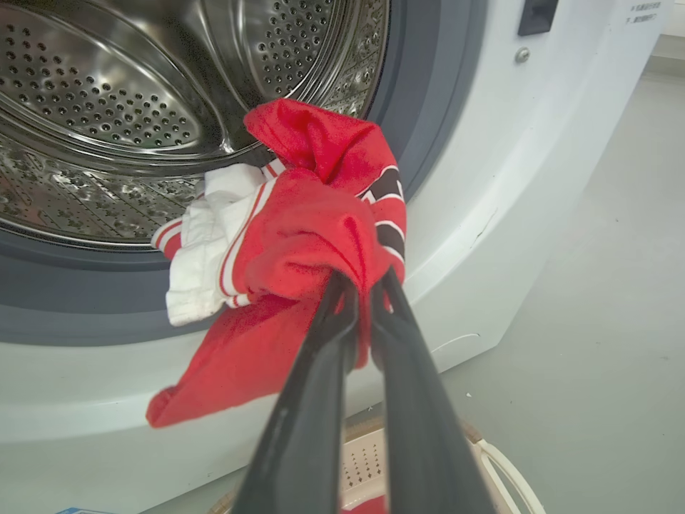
Seen from the camera, point [497, 175] lies at a depth of 9.8 in.
Point [623, 430] has a depth from the camera of 18.0 in.
The straight-line distance between point [539, 410] and point [488, 187] is 15.8 in.
Of point [596, 457] and point [411, 158], the one sitting further away is point [596, 457].
Point [618, 268] has a depth from the camera of 24.9 in.
